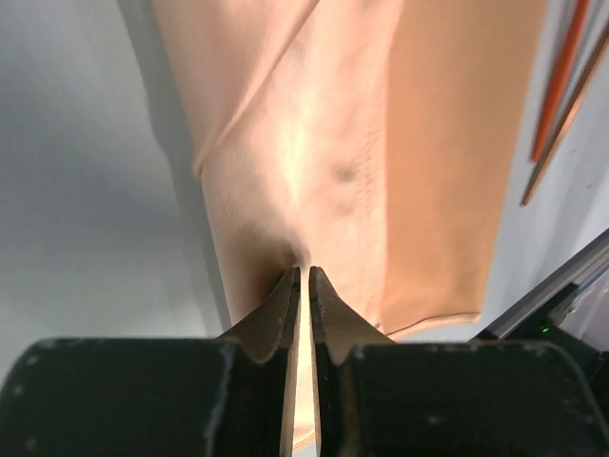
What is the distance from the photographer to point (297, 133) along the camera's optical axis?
13.6 cm

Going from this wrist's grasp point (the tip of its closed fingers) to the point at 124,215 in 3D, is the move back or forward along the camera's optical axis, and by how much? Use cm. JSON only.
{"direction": "back", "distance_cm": 3.7}

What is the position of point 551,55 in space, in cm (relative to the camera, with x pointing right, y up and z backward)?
(13.9, 10.0, -21.0)

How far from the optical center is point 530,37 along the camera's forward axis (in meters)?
0.159

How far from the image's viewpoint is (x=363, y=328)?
0.087 m

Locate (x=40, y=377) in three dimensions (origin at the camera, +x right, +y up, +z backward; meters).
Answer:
(-0.024, -0.013, -0.033)

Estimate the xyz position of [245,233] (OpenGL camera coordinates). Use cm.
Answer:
(-2.3, -0.1, -13.6)

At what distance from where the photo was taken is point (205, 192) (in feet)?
0.399

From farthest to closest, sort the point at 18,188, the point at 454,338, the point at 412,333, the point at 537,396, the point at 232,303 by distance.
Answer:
the point at 454,338
the point at 412,333
the point at 232,303
the point at 18,188
the point at 537,396

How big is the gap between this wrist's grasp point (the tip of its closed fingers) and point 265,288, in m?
0.018

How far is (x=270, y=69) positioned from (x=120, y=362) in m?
0.102

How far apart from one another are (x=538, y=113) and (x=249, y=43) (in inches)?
8.05

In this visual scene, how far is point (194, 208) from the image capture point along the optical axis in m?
0.124

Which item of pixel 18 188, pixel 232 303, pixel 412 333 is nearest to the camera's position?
pixel 18 188

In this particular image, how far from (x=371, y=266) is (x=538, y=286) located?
11.88 inches

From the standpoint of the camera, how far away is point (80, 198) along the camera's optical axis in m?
0.104

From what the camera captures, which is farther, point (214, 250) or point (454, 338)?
point (454, 338)

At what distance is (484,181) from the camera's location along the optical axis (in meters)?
0.191

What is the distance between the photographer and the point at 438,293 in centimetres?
22.7

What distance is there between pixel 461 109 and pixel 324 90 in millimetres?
74

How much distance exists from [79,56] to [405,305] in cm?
20.0

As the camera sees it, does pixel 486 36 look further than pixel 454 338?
No

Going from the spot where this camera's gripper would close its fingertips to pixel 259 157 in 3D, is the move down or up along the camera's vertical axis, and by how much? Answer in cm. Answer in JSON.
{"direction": "up", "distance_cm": 4.3}

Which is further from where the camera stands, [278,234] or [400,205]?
[400,205]

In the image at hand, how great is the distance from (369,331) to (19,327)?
0.103 meters

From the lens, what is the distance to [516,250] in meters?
0.316

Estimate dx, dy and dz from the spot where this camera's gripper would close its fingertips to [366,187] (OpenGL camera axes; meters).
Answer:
(0.029, 0.038, -0.020)
